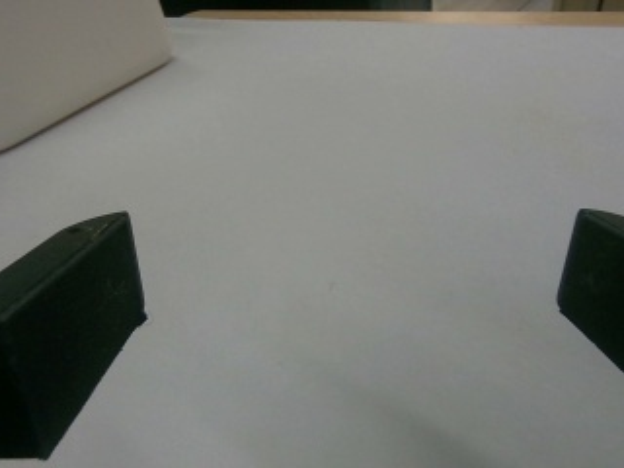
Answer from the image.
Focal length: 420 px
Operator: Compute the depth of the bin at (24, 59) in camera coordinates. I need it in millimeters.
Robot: Seen from the camera, the bin at (24, 59) lies at a depth of 369 millimeters.
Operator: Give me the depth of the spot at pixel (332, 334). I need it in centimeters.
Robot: The distance from the camera to the spot at pixel (332, 334) is 17 centimeters.
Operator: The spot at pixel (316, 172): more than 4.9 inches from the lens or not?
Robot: yes
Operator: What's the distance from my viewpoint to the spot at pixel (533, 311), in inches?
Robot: The spot at pixel (533, 311) is at a depth of 6 inches.
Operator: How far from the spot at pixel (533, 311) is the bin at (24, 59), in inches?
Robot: The distance of the bin at (24, 59) from the spot at pixel (533, 311) is about 17 inches.
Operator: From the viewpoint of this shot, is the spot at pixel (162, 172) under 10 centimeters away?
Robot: no
